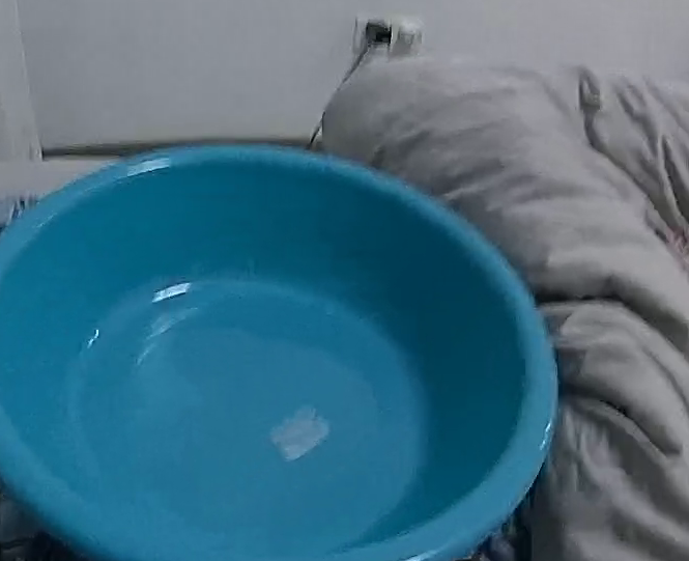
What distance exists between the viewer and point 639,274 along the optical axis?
0.420 meters

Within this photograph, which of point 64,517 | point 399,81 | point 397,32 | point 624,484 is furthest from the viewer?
point 397,32

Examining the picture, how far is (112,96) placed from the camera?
1385 mm

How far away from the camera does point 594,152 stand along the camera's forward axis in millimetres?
514

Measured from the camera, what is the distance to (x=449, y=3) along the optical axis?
1.450 m

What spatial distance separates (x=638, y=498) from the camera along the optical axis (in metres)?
0.314

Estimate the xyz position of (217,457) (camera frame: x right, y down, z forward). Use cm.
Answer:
(-7.7, 11.0, 37.8)

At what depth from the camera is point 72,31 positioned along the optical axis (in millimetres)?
1254

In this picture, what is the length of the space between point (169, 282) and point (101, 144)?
44.37 inches

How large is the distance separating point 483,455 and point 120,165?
31.1 cm

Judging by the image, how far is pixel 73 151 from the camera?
1437 mm

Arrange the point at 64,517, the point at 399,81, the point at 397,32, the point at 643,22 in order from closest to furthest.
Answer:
the point at 64,517, the point at 399,81, the point at 397,32, the point at 643,22

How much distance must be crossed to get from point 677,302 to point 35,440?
0.426 m

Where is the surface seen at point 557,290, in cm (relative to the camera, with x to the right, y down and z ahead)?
(14.9, 0.3, 42.4)

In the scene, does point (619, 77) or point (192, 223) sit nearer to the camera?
point (192, 223)

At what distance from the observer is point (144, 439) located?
1.233 ft

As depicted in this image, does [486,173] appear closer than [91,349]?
No

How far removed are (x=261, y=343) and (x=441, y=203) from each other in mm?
178

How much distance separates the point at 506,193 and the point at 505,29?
4.109 ft

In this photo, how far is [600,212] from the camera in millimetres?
452

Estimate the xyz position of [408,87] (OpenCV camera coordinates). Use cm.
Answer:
(6.7, -17.9, 57.8)

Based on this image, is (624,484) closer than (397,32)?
Yes

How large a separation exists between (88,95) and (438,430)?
126.9 centimetres
